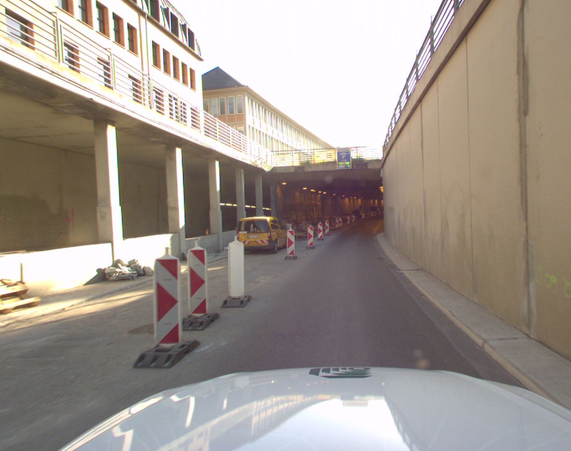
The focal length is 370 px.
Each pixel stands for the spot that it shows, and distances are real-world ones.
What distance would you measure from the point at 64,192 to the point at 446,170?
15085 mm

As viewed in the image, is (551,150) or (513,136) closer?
(551,150)

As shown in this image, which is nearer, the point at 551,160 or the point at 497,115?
the point at 551,160

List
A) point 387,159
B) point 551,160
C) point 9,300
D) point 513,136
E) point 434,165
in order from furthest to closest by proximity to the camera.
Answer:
point 387,159, point 434,165, point 9,300, point 513,136, point 551,160

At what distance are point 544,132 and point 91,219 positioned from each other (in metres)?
18.1

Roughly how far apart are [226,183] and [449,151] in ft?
92.3

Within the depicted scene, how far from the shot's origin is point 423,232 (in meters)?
10.4

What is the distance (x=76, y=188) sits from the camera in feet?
56.0

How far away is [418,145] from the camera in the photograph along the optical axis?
1050cm

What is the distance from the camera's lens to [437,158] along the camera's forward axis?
8.26m

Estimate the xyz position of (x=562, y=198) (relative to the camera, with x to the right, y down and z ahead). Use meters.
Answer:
(2.81, -0.27, 3.43)

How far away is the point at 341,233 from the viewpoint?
1261 inches

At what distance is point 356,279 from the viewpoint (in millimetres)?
9833

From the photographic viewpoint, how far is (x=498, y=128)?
4.88m

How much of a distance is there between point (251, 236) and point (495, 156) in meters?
13.6

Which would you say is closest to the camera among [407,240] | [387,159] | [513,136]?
[513,136]

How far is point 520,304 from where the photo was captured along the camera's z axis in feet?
14.6

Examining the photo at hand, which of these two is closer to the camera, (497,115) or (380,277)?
(497,115)

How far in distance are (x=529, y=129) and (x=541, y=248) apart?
1392 millimetres

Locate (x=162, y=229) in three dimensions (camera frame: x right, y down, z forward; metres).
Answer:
(-7.16, 0.21, 23.73)

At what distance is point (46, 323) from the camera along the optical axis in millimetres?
6601

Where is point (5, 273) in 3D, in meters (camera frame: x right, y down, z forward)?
(-5.34, 0.93, 8.10)

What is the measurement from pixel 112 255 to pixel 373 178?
22.6 metres
